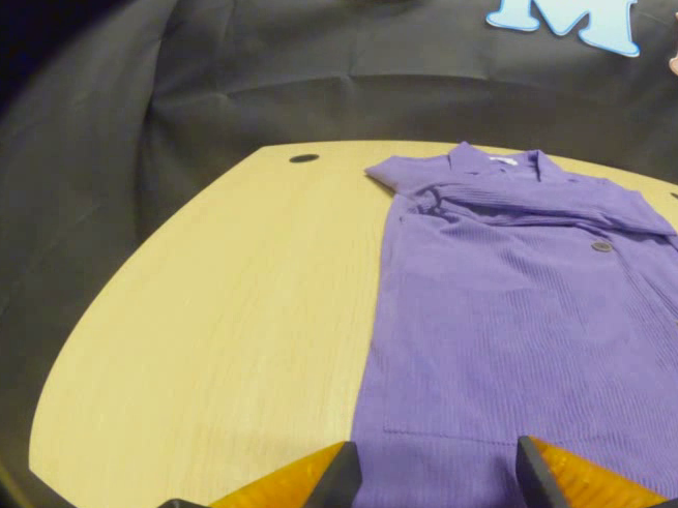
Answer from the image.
<question>Distance from camera: which is greater, the purple buttoned garment at (543,328) or the wooden table at (223,319)?</question>
<answer>the wooden table</answer>
<question>Distance from camera: which is greater, the spot at (624,462) or the spot at (288,275)?</question>
<answer>the spot at (288,275)</answer>
<question>Distance from camera: which is greater, the spot at (361,311) or the spot at (441,241)?</question>
<answer>the spot at (441,241)</answer>
<question>Distance from camera: which is greater, the spot at (217,496) or the spot at (337,230)?</question>
<answer>the spot at (337,230)</answer>
<question>depth of the spot at (207,486)
Round it.</question>
<answer>about 0.14 m</answer>
<question>What distance separates the purple buttoned garment at (543,328) from the wooden table at (223,319)? Round it.</question>
<answer>about 0.26 m</answer>
<question>Any idea how far the spot at (624,462) is from the spot at (217,496)? Round it.</question>
<answer>about 0.24 m</answer>
